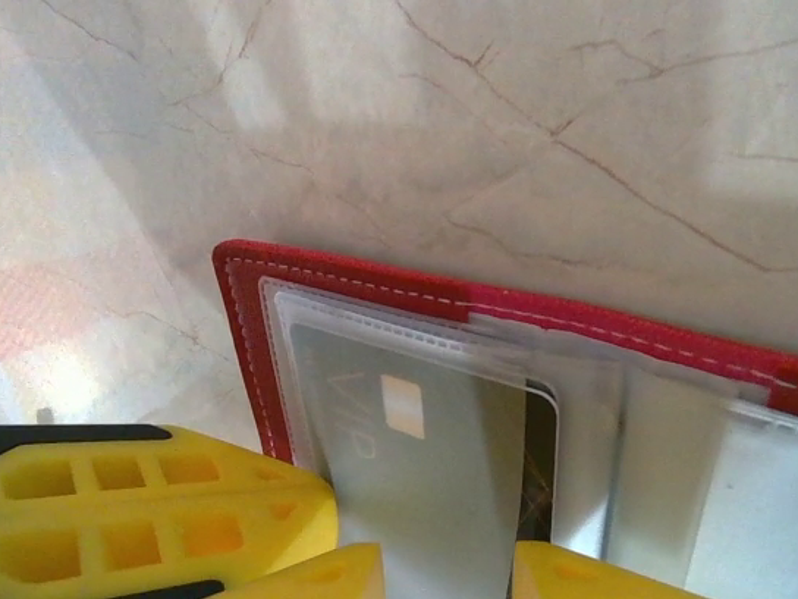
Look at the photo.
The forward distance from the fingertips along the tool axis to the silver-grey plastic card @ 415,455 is 15 mm.
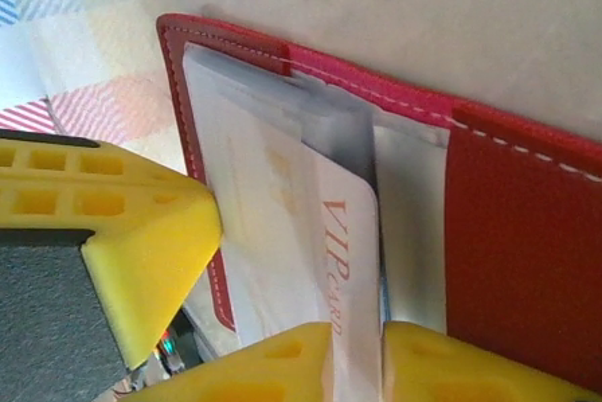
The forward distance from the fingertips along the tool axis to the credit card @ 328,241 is 7 mm.
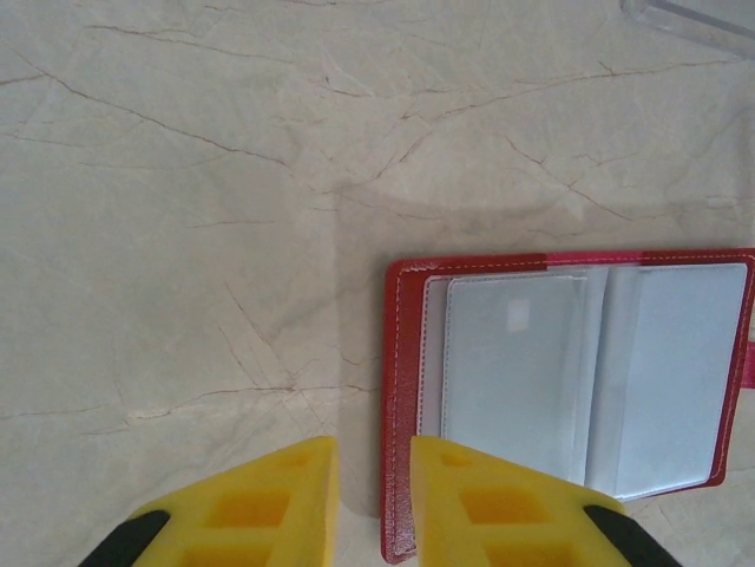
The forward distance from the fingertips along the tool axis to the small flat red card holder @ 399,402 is 48 mm.
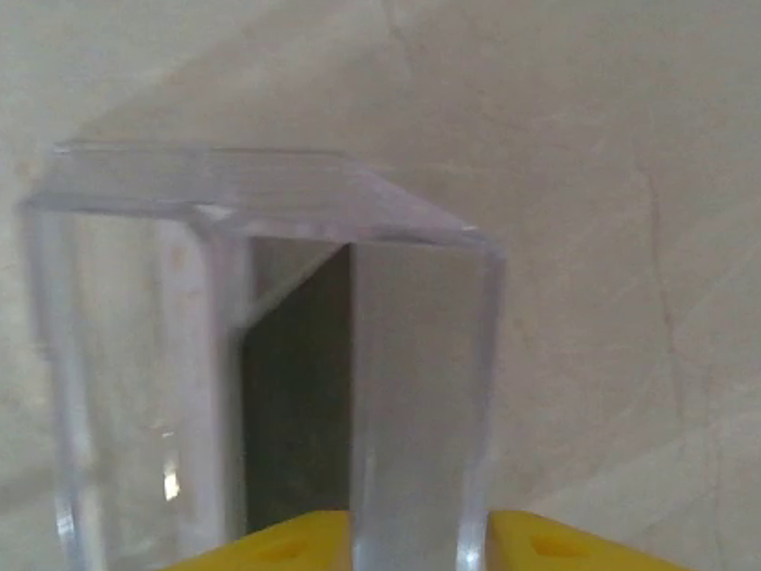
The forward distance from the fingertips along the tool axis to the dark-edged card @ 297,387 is 61 mm.
